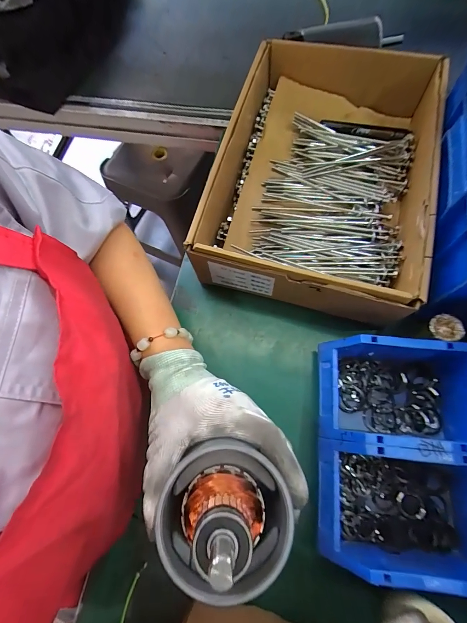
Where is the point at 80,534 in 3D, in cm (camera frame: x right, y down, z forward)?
(-9.8, 14.4, 19.8)

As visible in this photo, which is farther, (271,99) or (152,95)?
(152,95)

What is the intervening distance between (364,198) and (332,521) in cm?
38.3

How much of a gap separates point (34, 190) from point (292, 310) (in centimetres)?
30.5

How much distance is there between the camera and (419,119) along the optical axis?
0.44m

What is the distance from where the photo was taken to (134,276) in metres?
0.31

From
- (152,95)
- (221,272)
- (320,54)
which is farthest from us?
(152,95)

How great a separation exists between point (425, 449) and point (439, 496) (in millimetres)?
96

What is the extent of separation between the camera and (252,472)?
0.19 m

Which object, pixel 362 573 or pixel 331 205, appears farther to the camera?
pixel 331 205

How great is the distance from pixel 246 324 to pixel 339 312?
0.12m

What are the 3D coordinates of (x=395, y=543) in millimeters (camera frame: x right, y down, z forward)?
(166, 237, 314)

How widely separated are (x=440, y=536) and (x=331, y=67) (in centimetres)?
63.3

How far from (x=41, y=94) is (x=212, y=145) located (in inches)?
13.29

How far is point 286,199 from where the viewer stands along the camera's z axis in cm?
42.0

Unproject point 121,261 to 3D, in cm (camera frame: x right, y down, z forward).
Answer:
(-11.2, -5.0, 30.9)

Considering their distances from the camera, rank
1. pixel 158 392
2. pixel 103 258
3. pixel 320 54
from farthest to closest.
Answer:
pixel 320 54, pixel 103 258, pixel 158 392

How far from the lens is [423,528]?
31.5 centimetres

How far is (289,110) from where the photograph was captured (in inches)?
18.46

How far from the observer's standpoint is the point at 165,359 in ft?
0.86

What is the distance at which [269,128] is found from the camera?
18.28 inches

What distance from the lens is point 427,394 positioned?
1.201ft
